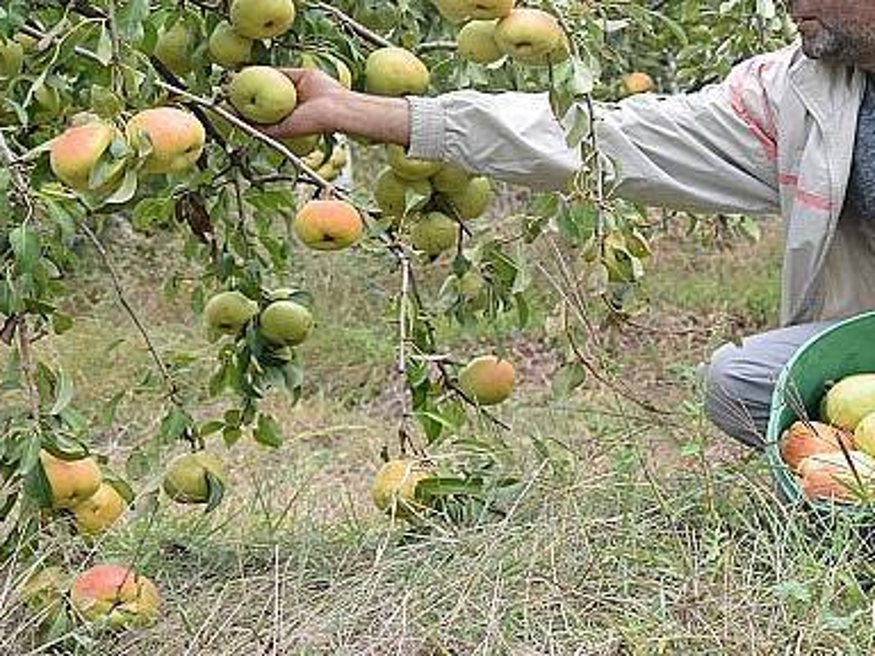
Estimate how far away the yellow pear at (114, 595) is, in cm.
203.3
